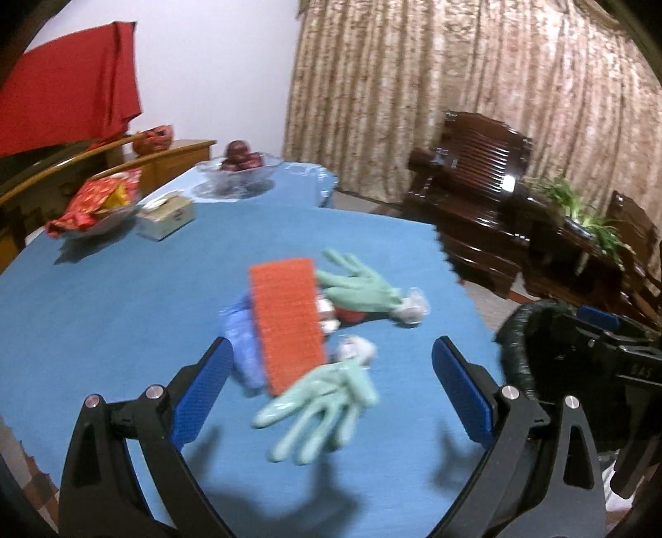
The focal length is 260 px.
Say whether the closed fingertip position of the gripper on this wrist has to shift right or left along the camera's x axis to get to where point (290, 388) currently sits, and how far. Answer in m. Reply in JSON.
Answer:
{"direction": "left", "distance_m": 0.040}

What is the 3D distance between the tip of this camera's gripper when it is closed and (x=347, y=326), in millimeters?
195

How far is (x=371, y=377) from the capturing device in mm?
262

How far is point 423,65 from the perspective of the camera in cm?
148.9

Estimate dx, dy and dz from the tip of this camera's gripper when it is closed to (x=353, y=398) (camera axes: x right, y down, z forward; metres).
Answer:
(0.019, 0.081, 0.082)

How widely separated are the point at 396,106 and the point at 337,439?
232.1 centimetres

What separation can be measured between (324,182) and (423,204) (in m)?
0.598

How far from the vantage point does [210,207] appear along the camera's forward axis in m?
0.556

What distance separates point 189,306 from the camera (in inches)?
12.35

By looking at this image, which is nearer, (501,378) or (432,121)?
(501,378)

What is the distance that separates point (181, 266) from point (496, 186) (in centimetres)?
191.1

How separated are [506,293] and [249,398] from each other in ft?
4.858

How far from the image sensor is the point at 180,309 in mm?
306

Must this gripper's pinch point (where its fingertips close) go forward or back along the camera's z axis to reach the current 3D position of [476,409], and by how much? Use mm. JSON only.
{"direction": "back", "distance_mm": 66}

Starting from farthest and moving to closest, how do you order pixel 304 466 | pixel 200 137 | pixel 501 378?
1. pixel 200 137
2. pixel 501 378
3. pixel 304 466

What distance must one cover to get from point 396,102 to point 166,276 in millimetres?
2210

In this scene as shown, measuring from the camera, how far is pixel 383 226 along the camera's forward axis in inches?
21.93

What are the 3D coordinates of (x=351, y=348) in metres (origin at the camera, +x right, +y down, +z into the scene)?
(0.020, 0.080, 0.257)

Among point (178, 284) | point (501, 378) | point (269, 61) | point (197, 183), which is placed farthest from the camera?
point (269, 61)

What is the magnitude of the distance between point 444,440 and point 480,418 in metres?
0.195

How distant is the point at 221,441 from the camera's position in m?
0.179

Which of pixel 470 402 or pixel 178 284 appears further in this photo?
pixel 178 284

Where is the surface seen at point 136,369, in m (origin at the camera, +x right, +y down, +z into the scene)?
(-0.229, 0.114, 0.215)

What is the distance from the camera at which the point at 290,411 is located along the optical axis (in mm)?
206

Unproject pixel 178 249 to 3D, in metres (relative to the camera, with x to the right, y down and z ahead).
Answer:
(-0.296, -0.043, 0.423)

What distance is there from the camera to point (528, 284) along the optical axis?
4.367 feet

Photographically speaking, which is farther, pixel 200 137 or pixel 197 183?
pixel 200 137
